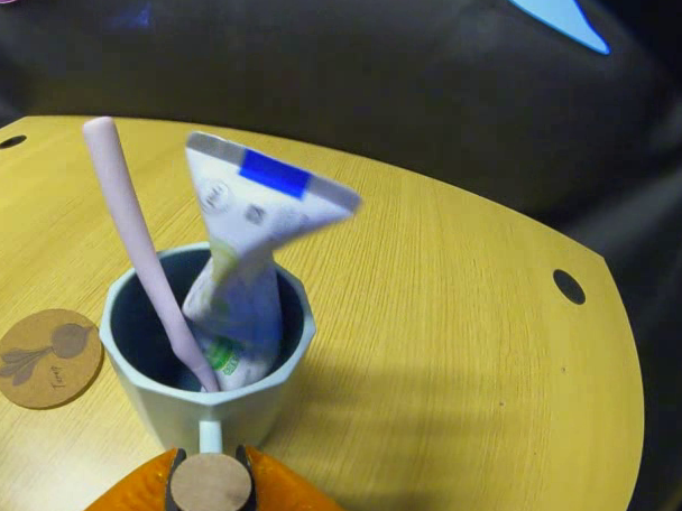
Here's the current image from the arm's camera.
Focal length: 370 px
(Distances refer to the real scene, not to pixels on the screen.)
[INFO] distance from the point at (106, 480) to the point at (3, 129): 30 inches
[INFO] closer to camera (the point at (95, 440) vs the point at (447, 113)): the point at (95, 440)
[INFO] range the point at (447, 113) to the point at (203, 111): 13 inches
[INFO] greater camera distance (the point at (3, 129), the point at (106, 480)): the point at (3, 129)
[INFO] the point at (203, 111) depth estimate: 18 inches
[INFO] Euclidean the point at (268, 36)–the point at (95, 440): 20 inches
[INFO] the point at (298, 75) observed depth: 16 inches
